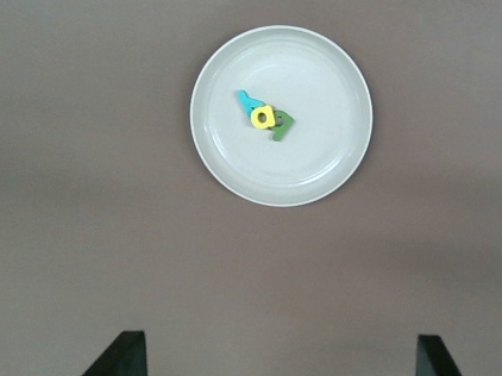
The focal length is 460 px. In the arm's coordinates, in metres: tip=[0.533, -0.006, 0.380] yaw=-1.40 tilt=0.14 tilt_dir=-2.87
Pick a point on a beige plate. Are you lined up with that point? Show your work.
Beige plate: at (325, 157)
Spot straight below the gripper: (298, 146)
Offset right in the image ≈ 0.031 m
Offset up in the image ≈ -0.013 m
Image right, in the arm's axes = (cos(yaw), sin(yaw)) = (cos(-1.40), sin(-1.40)) = (0.170, -0.985)
Image up, in the arm's axes = (-sin(yaw), cos(yaw)) = (0.985, 0.170)
Move = offset right × image right + offset up × image up = 0.031 × (0.170, -0.985) + (-0.013) × (0.985, 0.170) = (-0.008, -0.033) m
New position = tip + move = (0.533, -0.006) + (-0.008, -0.033) = (0.525, -0.039) m
Distance to move = √((-0.008)² + (-0.033)²) = 0.034 m
Lined up (within 0.02 m)? 0.034 ≥ 0.02, so no
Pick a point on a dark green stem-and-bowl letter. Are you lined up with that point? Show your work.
Dark green stem-and-bowl letter: at (281, 129)
Spot straight below the gripper: (298, 146)
Offset right in the image ≈ -0.019 m
Offset up in the image ≈ 0.021 m
Image right, in the arm's axes = (cos(yaw), sin(yaw)) = (cos(-1.40), sin(-1.40)) = (0.170, -0.985)
Image up, in the arm's axes = (-sin(yaw), cos(yaw)) = (0.985, 0.170)
Move = offset right × image right + offset up × image up = -0.019 × (0.170, -0.985) + 0.021 × (0.985, 0.170) = (0.017, 0.022) m
New position = tip + move = (0.533, -0.006) + (0.017, 0.022) = (0.550, 0.016) m
Distance to move = √(0.017² + 0.022²) = 0.028 m
Lined up (within 0.02 m)? 0.028 ≥ 0.02, so no
